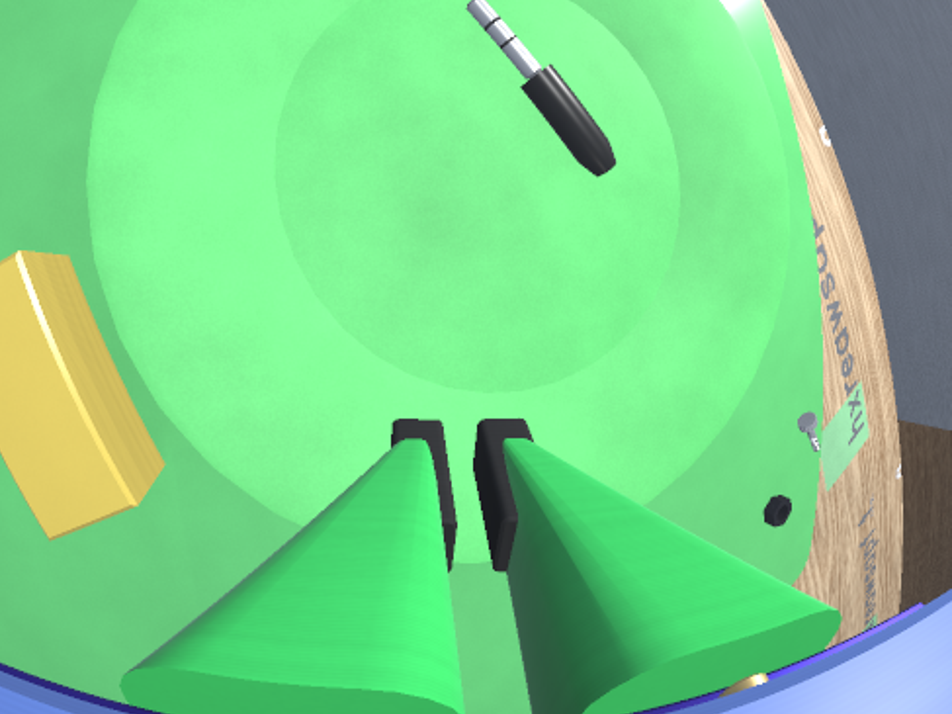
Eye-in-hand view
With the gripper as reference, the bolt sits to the right.
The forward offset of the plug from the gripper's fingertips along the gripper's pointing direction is 7.8 cm.
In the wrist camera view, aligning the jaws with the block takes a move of 9.1 cm to the left and 0.0 cm up.
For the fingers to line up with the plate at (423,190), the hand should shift 0.3 cm to the left.
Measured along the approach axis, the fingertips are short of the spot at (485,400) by 5.6 cm.
